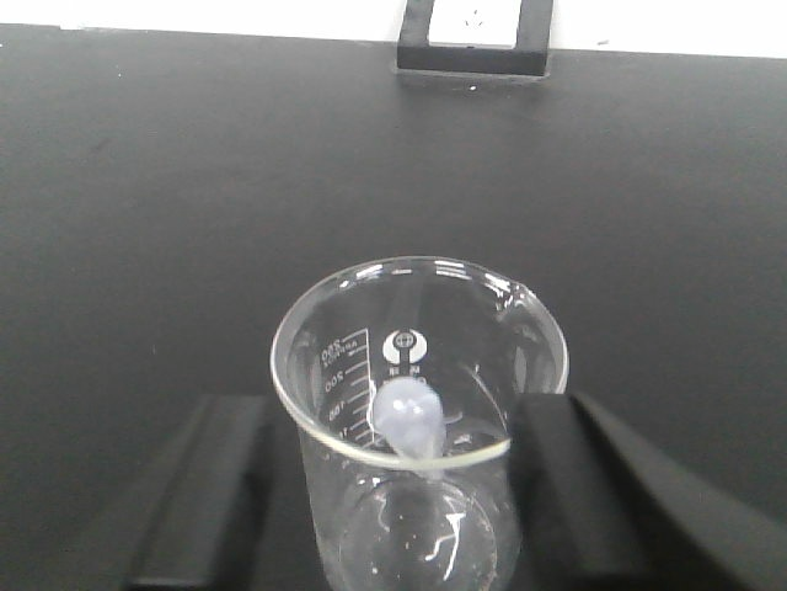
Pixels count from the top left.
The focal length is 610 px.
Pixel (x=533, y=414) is 121 mm above the tabletop.
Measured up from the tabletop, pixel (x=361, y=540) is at 55 mm.
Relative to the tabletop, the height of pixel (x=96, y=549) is 133 mm.
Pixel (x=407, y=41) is 27 mm above the tabletop.
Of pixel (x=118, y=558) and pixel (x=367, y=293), pixel (x=367, y=293) is lower.
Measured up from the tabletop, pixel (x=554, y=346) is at 91 mm.
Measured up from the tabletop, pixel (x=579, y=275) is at 0 mm.
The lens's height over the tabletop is 200 mm.
